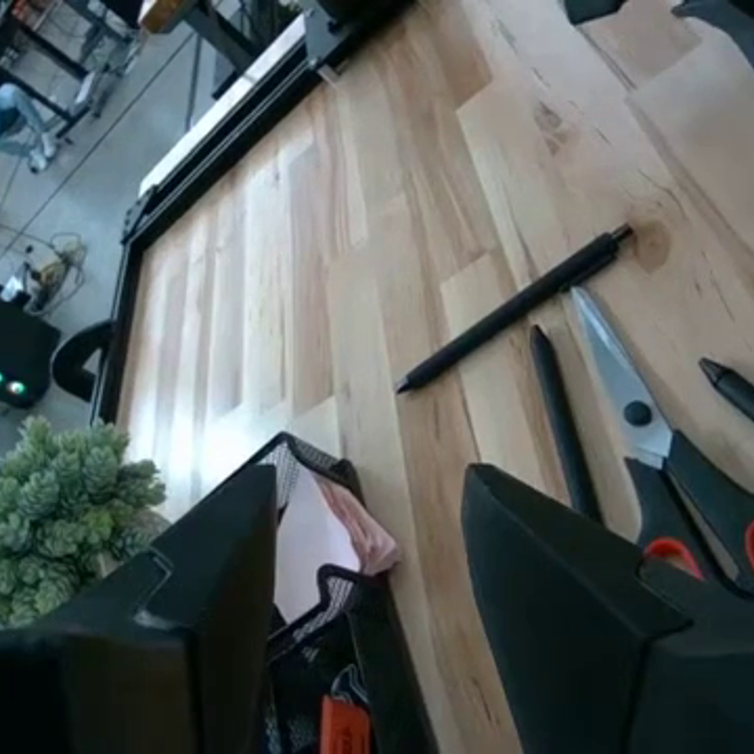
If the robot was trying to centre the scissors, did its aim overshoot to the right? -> no
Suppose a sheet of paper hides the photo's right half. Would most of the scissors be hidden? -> yes
